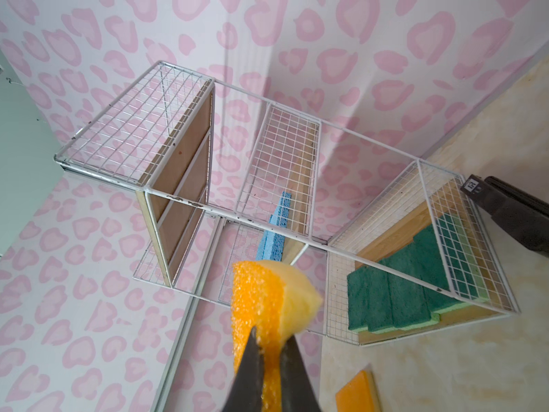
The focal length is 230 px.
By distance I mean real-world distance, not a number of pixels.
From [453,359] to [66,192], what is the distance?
1058 mm

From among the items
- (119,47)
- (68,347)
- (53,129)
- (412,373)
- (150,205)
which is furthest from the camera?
(53,129)

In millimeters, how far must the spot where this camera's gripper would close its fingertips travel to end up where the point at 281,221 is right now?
221

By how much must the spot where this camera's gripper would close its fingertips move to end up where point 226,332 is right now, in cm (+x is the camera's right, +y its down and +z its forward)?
(-14.2, 30.6, 59.5)

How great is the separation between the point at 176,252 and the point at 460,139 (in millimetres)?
514

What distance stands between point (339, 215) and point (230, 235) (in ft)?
1.254

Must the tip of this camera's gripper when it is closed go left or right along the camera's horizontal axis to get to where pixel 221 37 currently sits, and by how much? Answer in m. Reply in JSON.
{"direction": "left", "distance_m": 0.090}

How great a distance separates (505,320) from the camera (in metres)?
0.264

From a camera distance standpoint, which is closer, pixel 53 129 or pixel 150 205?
pixel 150 205

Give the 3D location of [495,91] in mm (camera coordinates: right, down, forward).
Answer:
(346, -169, 371)

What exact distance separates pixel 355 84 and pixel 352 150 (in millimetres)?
146

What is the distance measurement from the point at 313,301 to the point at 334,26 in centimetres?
40.3

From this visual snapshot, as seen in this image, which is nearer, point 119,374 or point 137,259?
point 119,374

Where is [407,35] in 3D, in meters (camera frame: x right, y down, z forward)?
(0.195, -0.235, 0.346)

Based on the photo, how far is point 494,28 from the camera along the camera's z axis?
1.055 ft

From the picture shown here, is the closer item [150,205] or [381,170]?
[150,205]

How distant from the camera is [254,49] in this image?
1.336ft

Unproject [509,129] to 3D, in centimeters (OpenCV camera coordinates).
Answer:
(31.7, -9.6, 31.9)

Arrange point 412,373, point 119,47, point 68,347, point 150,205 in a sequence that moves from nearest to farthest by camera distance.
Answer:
point 150,205 < point 412,373 < point 119,47 < point 68,347

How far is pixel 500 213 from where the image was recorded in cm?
24.8

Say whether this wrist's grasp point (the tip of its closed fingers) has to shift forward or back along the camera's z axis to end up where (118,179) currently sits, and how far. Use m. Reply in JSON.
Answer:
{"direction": "forward", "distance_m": 0.107}

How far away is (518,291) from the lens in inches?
10.24

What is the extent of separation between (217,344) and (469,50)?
812mm

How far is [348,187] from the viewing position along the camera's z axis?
24.64 inches

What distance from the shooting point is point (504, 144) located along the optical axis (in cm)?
32.1

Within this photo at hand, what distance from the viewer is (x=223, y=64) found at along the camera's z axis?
1.441ft

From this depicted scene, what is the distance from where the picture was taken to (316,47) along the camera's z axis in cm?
38.4
